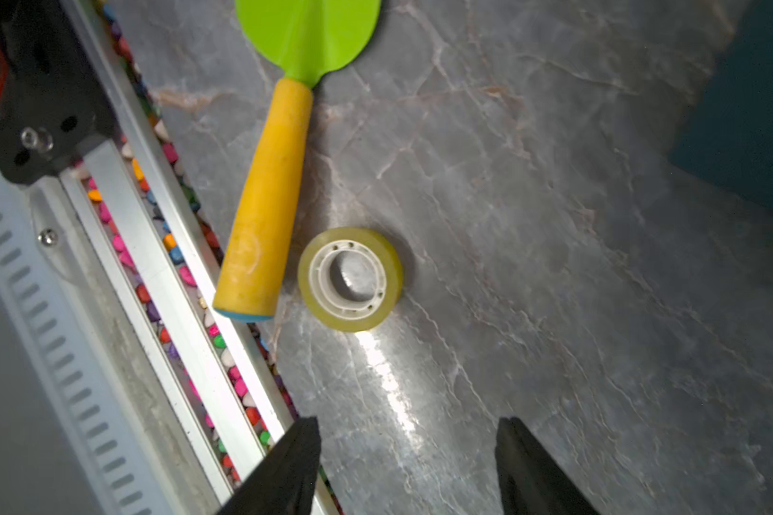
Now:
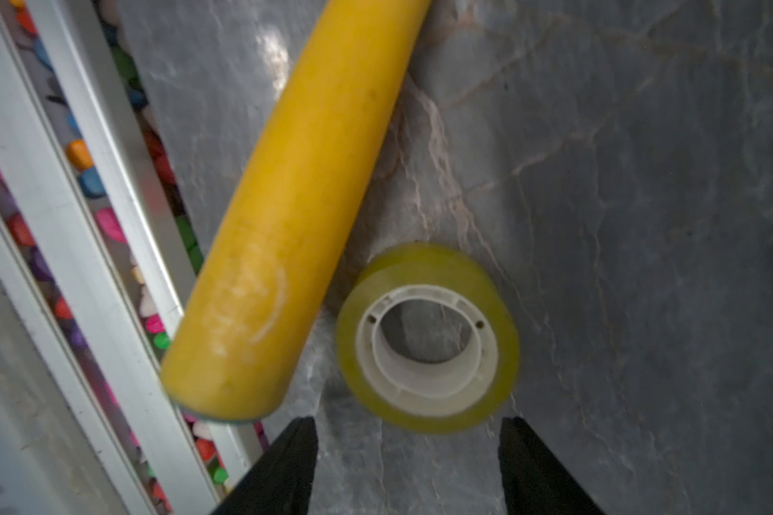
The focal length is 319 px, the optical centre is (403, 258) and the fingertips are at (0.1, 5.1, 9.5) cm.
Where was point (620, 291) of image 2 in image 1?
[460, 223]
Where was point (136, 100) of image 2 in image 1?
[194, 207]
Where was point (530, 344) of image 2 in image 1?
[421, 271]
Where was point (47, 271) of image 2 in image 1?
[156, 314]
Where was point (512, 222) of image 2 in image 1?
[386, 203]
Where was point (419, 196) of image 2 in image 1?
[334, 205]
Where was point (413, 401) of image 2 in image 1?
[352, 314]
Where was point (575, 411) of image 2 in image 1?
[467, 310]
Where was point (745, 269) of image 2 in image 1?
[525, 187]
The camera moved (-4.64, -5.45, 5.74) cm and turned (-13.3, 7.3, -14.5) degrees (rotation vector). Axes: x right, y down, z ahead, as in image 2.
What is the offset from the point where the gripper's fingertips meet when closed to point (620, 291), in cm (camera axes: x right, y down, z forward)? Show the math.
Match in image 1: (460, 223)
Lens distortion: small
With the camera's turn undone = (460, 223) rotated by (13.3, -7.3, 14.5) degrees = (437, 158)
Shift in x = 437 − 620 = -183 px
Pixels from centre = 437 − 403 = 34 px
Depth = (focal length × move right − pixels from centre × move ahead) / shift = (319 × (-4.64) − 34 × 5.74) / (-183) = (-1480.16 − 195.16) / (-183) = -1675.32 / (-183) = 9.2 cm
Right of the camera = (x − centre x) × depth / focal length = (620 − 403) × 9.2 / 319 = 6.3 cm
Down from the camera = (y − centre y) × depth / focal length = (291 − 258) × 9.2 / 319 = 1.0 cm
Offset = (right, down, depth) − fingertips = (6.3, 1.0, 9.2) − (0.1, 5.1, 9.5) = (6.2, -4.1, -0.3) cm
If I closed now, would that point be between the fingertips? no
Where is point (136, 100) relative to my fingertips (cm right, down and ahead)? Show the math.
Match in image 1: (194, 207)
Lens distortion: small
With the camera's turn undone = (194, 207) rotated by (13.3, -7.3, 14.5) degrees = (141, 48)
Shift in y = 48 − 100 = -52 px
Pixels from centre = 48 − 258 = -210 px
Depth = (focal length × move down − pixels from centre × move ahead) / shift = (319 × (-5.45) − (-210) × 5.74) / (-52) = (-1738.55 − (-1205.4)) / (-52) = -533.15 / (-52) = 10.3 cm
Right of the camera ≈ -8.7 cm
Down from the camera ≈ -4.7 cm
Offset = (right, down, depth) − fingertips = (-8.7, -4.7, 10.3) − (0.1, 5.1, 9.5) = (-8.8, -9.8, 0.8) cm
If I closed now, would that point be between the fingertips? no
